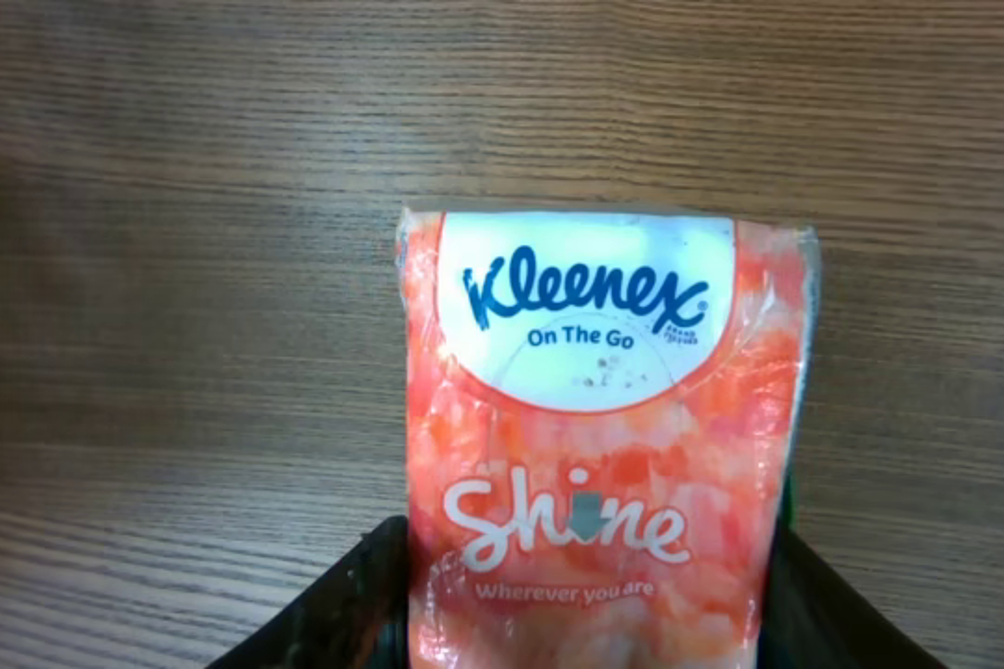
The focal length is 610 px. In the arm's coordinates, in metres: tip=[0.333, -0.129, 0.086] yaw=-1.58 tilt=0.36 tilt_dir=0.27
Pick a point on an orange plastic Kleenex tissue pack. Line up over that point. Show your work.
Orange plastic Kleenex tissue pack: at (610, 326)
Where the gripper would land: (575, 549)
Gap right in the picture ≈ 0.007 m
Gap up in the picture ≈ 0.037 m
Picture right, in the arm's axes = (cos(yaw), sin(yaw)) = (cos(-1.58), sin(-1.58)) = (-0.009, -1.000)
Picture up, in the arm's axes = (-sin(yaw), cos(yaw)) = (1.000, -0.009)
Move = gap right · picture right + gap up · picture up = 0.007 · (-0.009, -1.000) + 0.037 · (1.000, -0.009) = (0.037, -0.007) m
New position = tip + move = (0.333, -0.129) + (0.037, -0.007) = (0.370, -0.136) m
Length of the move = √(0.037² + (-0.007)²) = 0.038 m
Lined up already (within 0.02 m)? 0.038 ≥ 0.02, so no
